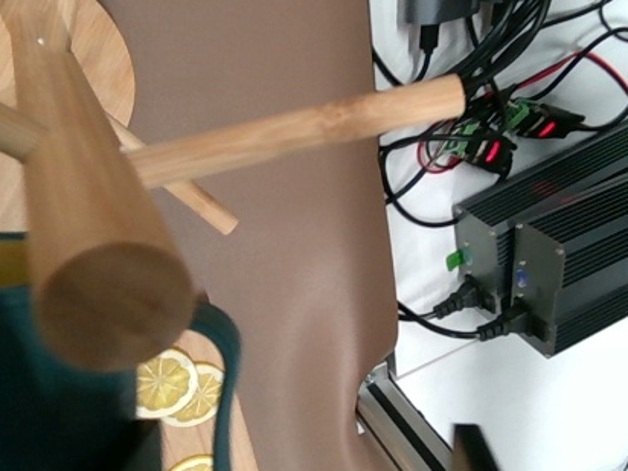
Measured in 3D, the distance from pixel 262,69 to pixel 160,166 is 268 millimetres.
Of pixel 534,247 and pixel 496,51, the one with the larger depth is pixel 534,247.
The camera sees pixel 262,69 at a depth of 391 millimetres.
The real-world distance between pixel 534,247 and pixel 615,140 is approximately 167 millimetres.
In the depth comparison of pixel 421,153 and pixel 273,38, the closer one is pixel 273,38.
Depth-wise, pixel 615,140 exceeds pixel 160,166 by 406 millimetres.
